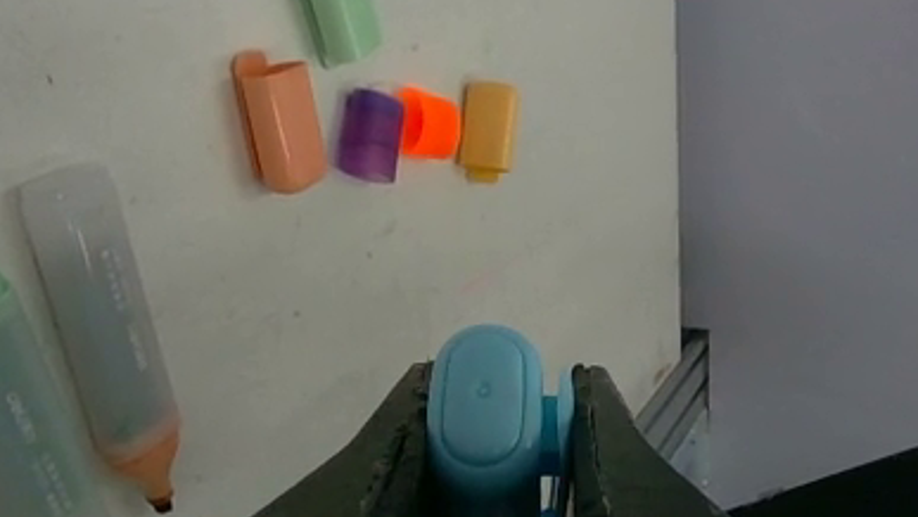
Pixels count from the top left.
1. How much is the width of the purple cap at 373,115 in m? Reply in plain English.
I'd put it at 0.021 m.
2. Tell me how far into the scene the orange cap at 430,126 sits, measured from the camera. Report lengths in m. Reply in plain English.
I'd say 0.374 m.
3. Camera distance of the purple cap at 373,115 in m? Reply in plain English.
0.339 m, roughly.
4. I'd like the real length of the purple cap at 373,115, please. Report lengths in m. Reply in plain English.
Roughly 0.032 m.
